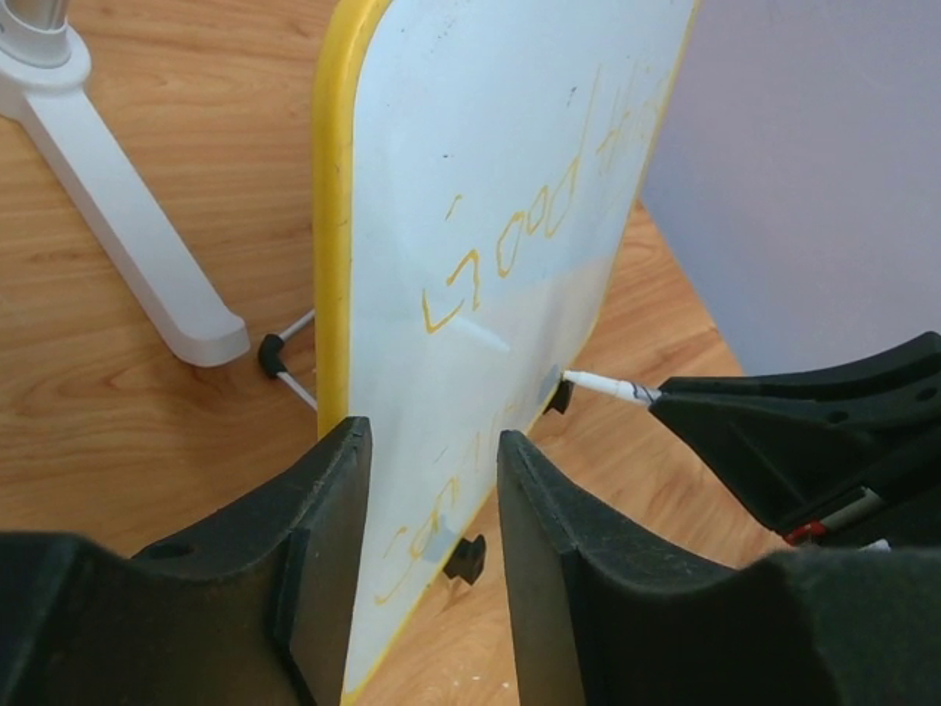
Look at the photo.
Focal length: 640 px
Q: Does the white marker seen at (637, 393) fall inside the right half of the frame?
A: yes
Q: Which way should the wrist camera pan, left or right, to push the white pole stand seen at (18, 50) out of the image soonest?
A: right
